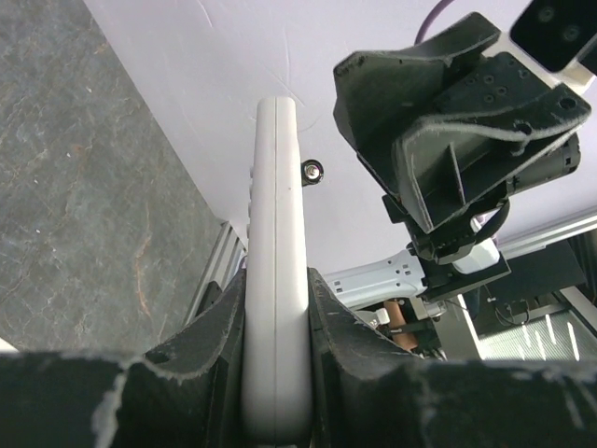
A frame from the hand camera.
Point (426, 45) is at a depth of 212 millimeters.
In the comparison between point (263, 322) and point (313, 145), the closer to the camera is point (263, 322).
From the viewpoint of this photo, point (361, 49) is 707 millimeters away.
